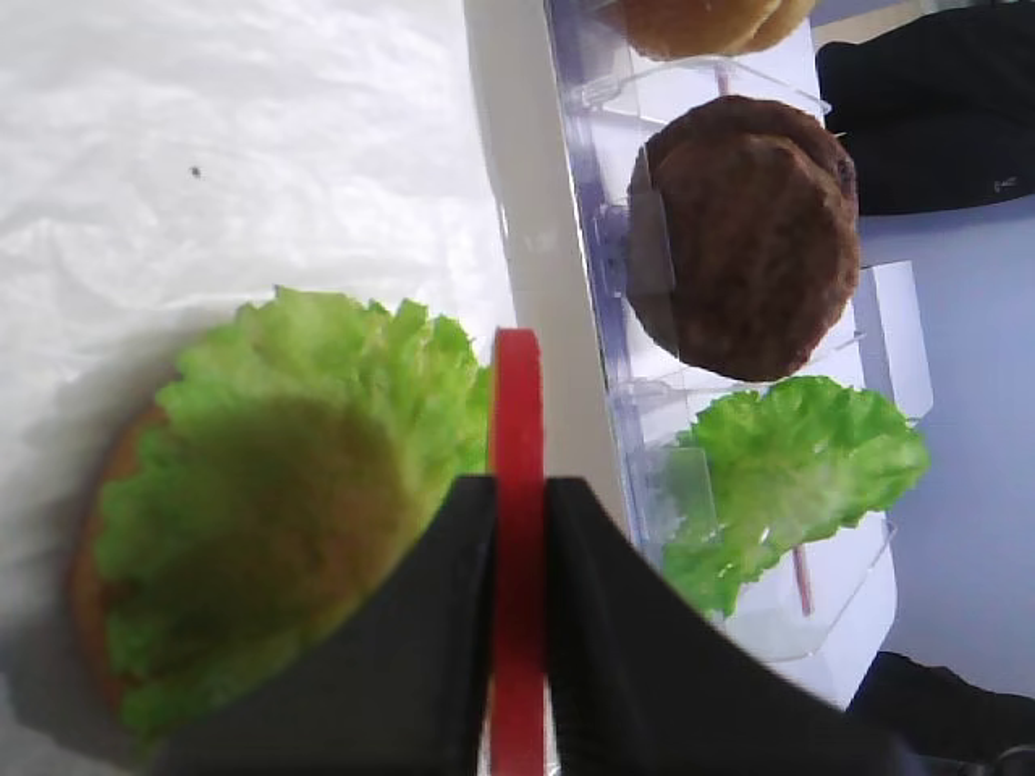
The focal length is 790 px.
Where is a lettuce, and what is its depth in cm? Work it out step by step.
Position in the image: (275, 487)
Opposite edges: (104, 664), (426, 307)
Size in pixels = sqrt((426 - 104)^2 + (664 - 307)^2) = 481 px
Actual size: about 9.8 cm
Depth = focal length * actual size / size in pixels = 790 * 9.8 / 481 = 16.1 cm
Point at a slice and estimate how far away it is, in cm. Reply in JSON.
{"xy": [518, 421], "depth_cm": 11.6}
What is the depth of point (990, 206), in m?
1.53
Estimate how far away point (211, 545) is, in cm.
15.3
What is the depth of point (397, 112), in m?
0.23
